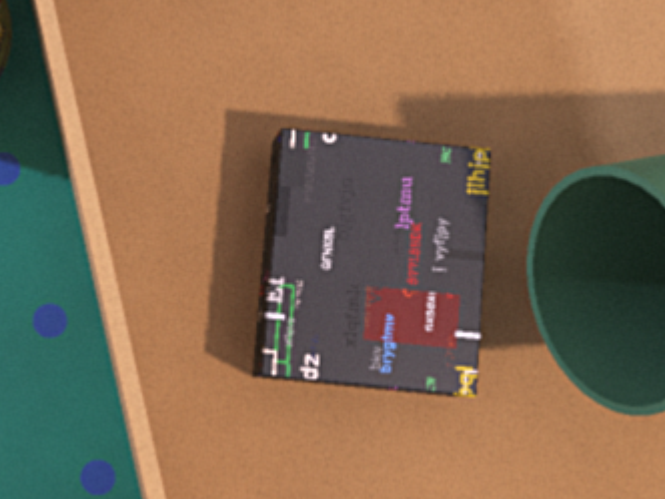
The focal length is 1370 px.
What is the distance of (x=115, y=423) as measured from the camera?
0.50 metres

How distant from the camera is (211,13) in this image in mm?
522

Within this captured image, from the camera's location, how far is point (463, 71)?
1.758 ft

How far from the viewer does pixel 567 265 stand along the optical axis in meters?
0.49

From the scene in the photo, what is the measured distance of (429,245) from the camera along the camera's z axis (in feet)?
1.63

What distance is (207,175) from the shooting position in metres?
0.52

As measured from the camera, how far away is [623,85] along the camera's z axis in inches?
21.48
